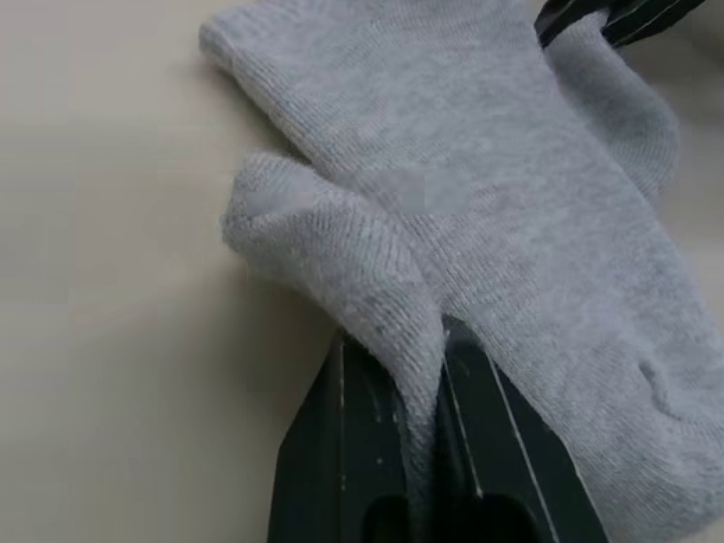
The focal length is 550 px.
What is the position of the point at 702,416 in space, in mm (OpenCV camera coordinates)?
(61, 26, 100)

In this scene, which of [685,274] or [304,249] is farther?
[685,274]

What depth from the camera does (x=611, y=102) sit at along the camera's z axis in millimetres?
155

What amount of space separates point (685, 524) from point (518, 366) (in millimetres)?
37

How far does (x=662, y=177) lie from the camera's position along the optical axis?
0.148 m

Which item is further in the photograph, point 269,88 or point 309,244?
point 269,88

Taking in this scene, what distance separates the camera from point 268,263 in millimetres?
85

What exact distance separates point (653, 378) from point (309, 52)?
9.9cm

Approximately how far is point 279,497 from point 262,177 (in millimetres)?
56

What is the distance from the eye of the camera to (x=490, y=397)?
0.067m

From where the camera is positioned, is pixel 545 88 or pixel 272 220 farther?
pixel 545 88

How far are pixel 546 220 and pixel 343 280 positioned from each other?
0.061 m

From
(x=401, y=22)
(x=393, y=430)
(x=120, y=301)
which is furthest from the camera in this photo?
(x=401, y=22)

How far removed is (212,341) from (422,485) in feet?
0.162

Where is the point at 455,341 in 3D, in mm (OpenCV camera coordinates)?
(13, 10, 76)

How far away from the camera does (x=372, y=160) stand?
0.109 m

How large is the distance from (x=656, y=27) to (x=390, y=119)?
0.116 m

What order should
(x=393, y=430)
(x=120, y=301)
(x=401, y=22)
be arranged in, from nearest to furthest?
1. (x=393, y=430)
2. (x=120, y=301)
3. (x=401, y=22)

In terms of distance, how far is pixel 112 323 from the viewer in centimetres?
9.8

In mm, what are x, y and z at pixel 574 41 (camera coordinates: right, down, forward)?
(60, -65, 157)

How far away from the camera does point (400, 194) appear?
0.105m

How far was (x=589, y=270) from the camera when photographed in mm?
114

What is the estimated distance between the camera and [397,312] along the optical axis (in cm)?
7.0
